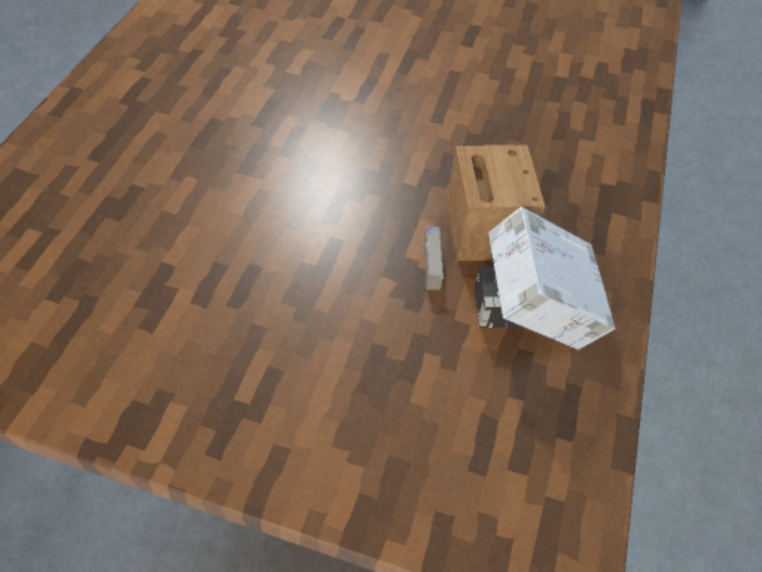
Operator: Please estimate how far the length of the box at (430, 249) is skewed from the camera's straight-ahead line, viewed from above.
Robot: approx. 4 degrees
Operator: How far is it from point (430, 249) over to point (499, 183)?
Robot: approx. 0.089 meters
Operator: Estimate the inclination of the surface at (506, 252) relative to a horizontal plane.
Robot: approx. 56 degrees
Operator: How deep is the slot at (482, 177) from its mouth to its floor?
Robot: approx. 0.017 meters
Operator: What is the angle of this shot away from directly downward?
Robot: approx. 36 degrees
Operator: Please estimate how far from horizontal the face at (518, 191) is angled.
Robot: approx. 0 degrees
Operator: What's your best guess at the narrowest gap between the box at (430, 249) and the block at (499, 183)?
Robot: approx. 0.017 meters
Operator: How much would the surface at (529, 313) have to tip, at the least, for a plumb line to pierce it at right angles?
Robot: approx. 90 degrees
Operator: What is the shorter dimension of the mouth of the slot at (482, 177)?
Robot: approx. 0.013 meters
